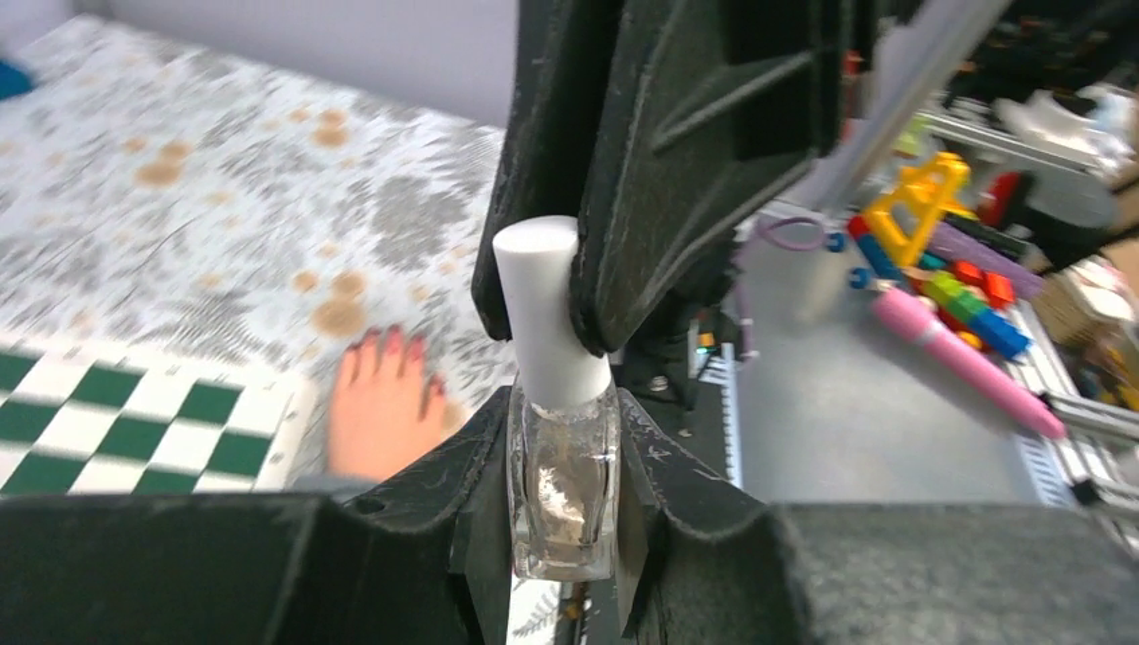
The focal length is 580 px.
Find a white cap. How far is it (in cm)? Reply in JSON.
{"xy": [563, 375], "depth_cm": 10.2}
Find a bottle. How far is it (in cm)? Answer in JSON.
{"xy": [563, 419], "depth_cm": 10.6}
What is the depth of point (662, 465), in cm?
9.3
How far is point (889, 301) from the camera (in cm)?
68.0
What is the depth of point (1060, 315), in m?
2.12
